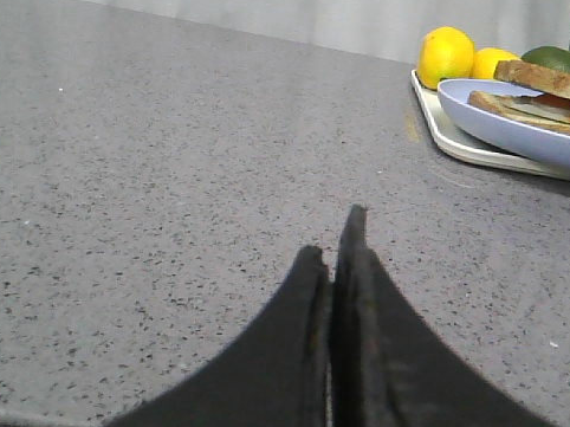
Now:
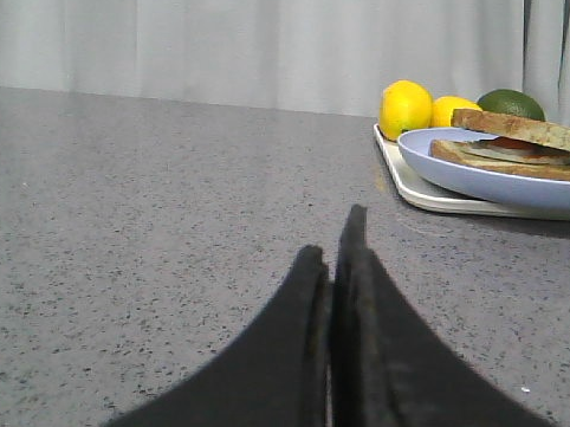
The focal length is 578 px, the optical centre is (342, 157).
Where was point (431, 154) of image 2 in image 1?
[470, 104]
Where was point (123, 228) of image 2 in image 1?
[157, 144]
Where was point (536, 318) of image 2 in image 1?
[567, 278]
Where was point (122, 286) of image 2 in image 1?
[155, 199]
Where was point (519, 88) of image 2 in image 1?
[566, 47]
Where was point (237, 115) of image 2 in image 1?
[272, 46]
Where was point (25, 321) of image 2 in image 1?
[59, 220]
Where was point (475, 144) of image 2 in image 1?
[518, 99]
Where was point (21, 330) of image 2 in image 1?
[55, 229]
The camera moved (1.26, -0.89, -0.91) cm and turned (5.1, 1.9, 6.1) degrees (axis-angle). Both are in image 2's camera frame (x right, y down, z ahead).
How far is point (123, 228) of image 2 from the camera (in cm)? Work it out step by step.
Match in image 1: (157, 144)
Lens distortion: small
Without the rotation = (157, 144) rotated by (-5.1, -1.9, -6.1) degrees = (137, 217)
Parallax in x = 137 - 123 = 14 px
Pixels from centre = 137 - 342 = -205 px
Depth = (focal length * move right - pixels from centre * move ahead) / parallax = (578 * 1.26 - (-205) * (-0.91)) / 14 = (728.28 - 186.55) / 14 = 541.73 / 14 = 38.7 cm
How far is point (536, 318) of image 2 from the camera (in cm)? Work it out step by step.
Match in image 1: (567, 278)
Lens distortion: small
Without the rotation = (567, 278) rotated by (-5.1, -1.9, -6.1) degrees = (564, 307)
Parallax in x = 564 - 536 = 28 px
Pixels from centre = 564 - 342 = 222 px
Depth = (focal length * move right - pixels from centre * move ahead) / parallax = (578 * 1.26 - 222 * (-0.91)) / 28 = (728.28 - (-202.02)) / 28 = 930.3 / 28 = 33.2 cm
